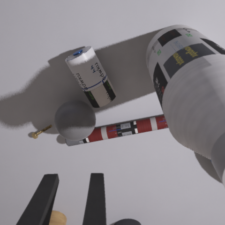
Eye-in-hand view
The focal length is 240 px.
Which one is farther, camera-wise: the bottle located at (214, 107) or the spot at (126, 104)? Tell me briefly.
The spot at (126, 104) is further.

How far back from the lens is the spot at (104, 100), in centimeters? Tell me briefly.
It's roughly 21.3 cm from the lens.

What's the depth to the battery located at (91, 76), in centimeters? Tell me briefly.
The battery located at (91, 76) sits about 20.2 cm away.

Between the spot at (58, 201) and the spot at (148, 86), which is nearer the lens? Tell me briefly.
It looks like the spot at (148, 86) is nearer.

Which is nearer in depth, the marker located at (123, 130) or the spot at (116, 25)? Tell me briefly.
The closer one is the spot at (116, 25).

Compute the norm of the vector from the marker located at (123, 130) to the battery located at (91, 76). Answer in centimeters. Tell me briefly.
They're about 7.0 cm apart.

Give me the range from the camera to the bolt located at (36, 134). Answer in centimeters. Tell me briefly.
Roughly 25.8 cm from the viewpoint.

Estimate depth: the spot at (49, 135). Answer in centimeters. Tell me briefly.
26.5 cm.

